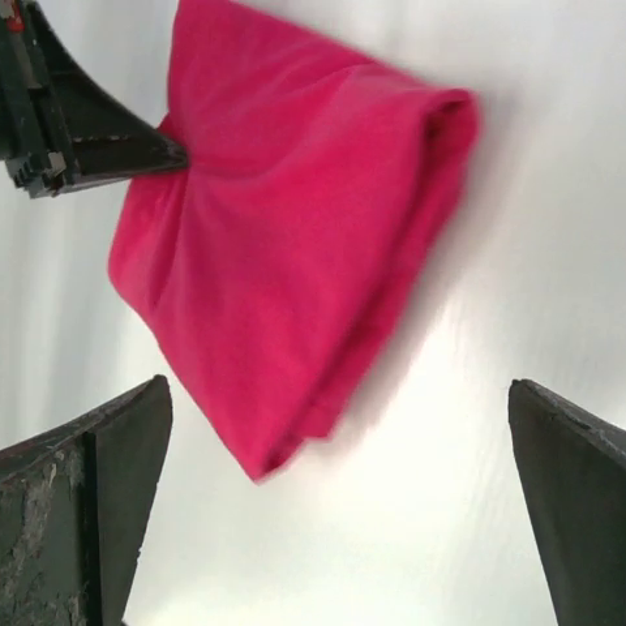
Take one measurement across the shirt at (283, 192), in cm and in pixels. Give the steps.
Physical span ≈ 22.1 cm
Opposite edges: (200, 407), (341, 44)
Apparent span = √((341 − 200)² + (407 − 44)²) = 389 px
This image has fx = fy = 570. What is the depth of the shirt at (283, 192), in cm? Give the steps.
Depth = focal length × physical span / apparent span = 570 × 22.1 / 389 = 32.4 cm
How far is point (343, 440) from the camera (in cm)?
30.7
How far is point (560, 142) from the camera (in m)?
0.238
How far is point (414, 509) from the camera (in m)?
0.279
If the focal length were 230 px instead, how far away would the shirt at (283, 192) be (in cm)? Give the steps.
Depth = focal length × physical span / apparent span = 230 × 22.1 / 389 = 13.1 cm
